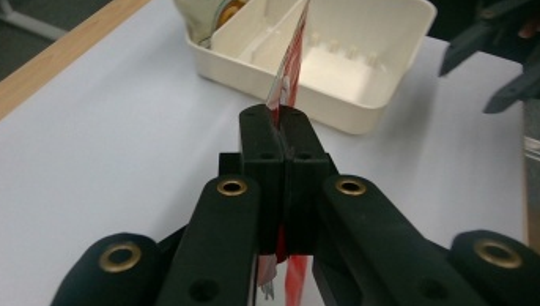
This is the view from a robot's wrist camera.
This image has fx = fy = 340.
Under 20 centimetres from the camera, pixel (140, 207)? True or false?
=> false
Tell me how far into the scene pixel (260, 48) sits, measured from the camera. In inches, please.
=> 13.7 inches or so.
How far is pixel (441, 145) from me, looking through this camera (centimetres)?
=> The camera is 36.7 centimetres from pixel (441, 145).
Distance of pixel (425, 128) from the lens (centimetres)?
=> I'd say 38.1 centimetres.
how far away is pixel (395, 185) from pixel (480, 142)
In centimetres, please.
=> roughly 11.9 centimetres
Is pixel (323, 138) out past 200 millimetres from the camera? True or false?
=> true
